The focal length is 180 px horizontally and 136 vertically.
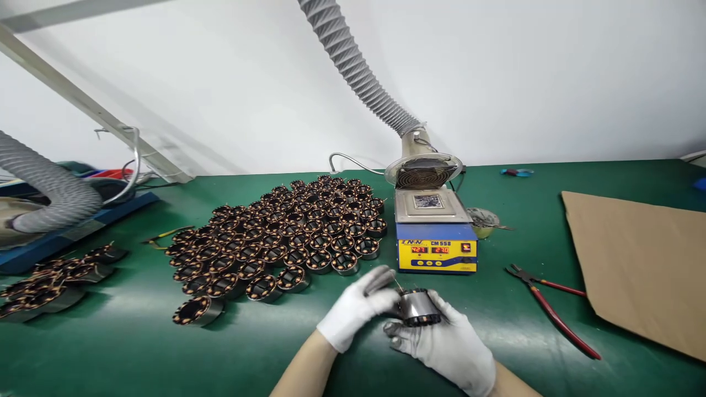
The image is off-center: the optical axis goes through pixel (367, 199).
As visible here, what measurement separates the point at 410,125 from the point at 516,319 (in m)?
0.571

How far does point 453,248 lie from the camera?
31.8 centimetres

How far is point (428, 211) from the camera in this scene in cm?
36.1

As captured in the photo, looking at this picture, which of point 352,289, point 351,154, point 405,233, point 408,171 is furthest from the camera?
point 351,154

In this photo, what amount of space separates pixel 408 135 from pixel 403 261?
41.2 cm

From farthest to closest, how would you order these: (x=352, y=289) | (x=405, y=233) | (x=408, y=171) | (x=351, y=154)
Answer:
(x=351, y=154) → (x=408, y=171) → (x=405, y=233) → (x=352, y=289)

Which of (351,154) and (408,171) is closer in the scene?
(408,171)

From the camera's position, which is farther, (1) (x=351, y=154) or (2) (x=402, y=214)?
(1) (x=351, y=154)

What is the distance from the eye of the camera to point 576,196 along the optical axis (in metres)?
0.486

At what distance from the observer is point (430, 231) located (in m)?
0.331

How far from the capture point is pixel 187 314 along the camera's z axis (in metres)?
0.289

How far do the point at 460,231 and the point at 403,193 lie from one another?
0.163m

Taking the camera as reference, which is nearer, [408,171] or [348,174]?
[408,171]

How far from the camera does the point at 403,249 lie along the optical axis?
1.089 ft

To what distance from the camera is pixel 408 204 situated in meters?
0.384

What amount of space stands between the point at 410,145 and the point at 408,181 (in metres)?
0.131

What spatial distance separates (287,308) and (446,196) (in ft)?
1.432

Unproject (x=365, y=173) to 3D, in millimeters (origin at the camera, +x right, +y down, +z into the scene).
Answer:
(-7, -147, 749)

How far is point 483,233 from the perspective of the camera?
38.4 cm

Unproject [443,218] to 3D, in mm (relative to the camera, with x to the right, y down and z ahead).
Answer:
(151, 49, 349)

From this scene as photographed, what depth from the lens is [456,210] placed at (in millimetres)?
356

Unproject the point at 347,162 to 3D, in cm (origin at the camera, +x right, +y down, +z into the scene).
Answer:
(-8.9, -22.0, 79.0)

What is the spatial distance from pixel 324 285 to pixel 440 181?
15.86 inches
